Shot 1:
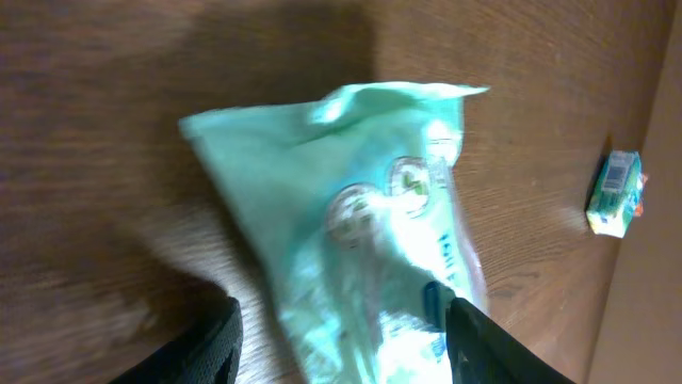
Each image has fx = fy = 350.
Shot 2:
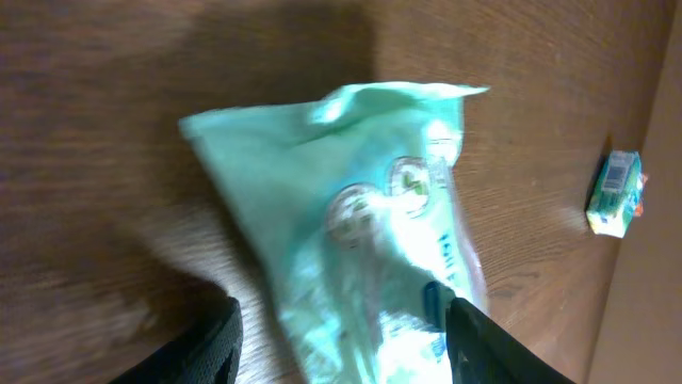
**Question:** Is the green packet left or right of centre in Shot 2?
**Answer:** Right.

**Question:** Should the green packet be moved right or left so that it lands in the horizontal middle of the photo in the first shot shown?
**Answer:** Left.

